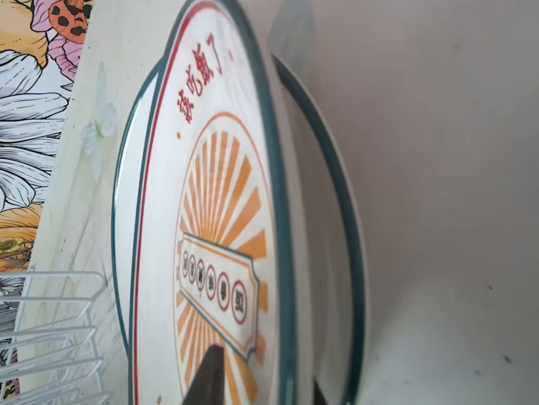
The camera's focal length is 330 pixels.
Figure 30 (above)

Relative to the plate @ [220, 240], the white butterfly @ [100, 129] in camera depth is farther.
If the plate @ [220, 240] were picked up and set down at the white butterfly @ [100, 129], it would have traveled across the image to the left.
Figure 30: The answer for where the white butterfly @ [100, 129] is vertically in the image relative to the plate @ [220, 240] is up.
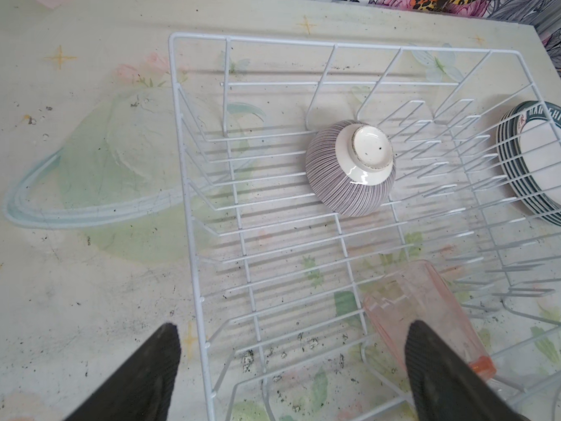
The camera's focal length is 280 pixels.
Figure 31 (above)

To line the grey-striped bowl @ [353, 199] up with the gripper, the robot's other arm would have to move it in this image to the left.
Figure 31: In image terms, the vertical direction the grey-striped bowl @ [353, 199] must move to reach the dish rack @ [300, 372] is down.
